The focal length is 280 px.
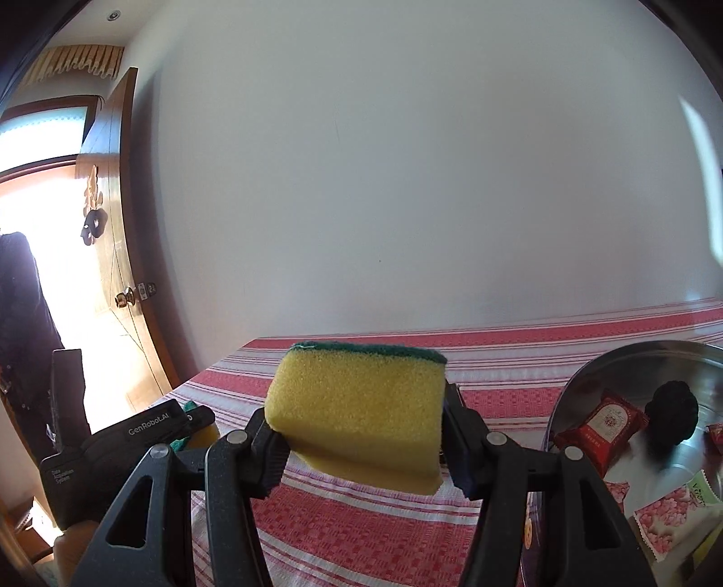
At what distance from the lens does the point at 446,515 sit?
0.544 feet

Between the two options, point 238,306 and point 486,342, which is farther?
point 238,306

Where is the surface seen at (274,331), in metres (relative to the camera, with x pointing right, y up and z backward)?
(-0.223, -0.049, -0.667)

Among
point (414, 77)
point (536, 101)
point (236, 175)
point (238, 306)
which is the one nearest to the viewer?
point (536, 101)

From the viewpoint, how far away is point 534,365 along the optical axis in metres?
0.333

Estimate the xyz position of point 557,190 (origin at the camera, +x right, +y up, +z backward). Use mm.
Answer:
(321, 202, -350)

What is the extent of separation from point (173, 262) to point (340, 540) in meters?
0.896

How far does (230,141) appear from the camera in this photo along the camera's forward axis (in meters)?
0.523

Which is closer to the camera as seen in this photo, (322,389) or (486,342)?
(322,389)

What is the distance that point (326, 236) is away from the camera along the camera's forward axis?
20.82 inches

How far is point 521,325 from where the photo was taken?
0.453m

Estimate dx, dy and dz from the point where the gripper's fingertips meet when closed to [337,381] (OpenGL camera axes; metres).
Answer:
(-0.009, 0.015, 0.045)

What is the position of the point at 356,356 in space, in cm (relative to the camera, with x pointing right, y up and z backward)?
(-0.3, -1.4, -8.8)

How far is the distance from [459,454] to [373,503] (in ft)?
0.564

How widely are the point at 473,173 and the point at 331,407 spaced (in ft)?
1.474

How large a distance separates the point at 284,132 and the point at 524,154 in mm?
461

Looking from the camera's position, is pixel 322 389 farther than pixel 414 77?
No

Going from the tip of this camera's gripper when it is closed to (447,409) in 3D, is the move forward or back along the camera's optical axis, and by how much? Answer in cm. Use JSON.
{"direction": "back", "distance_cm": 4.3}

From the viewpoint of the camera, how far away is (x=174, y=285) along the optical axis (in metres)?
0.773

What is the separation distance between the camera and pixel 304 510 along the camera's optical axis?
19.3 centimetres

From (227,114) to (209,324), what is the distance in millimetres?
605

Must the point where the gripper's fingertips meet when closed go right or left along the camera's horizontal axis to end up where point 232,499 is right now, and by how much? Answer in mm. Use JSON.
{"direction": "left", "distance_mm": 32}

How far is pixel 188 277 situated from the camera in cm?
73.0

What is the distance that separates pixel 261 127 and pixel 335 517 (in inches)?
26.93

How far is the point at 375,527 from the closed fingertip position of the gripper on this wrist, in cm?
13.7

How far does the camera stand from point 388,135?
1.369 feet

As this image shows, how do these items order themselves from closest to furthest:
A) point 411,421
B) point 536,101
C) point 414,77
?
point 411,421, point 536,101, point 414,77
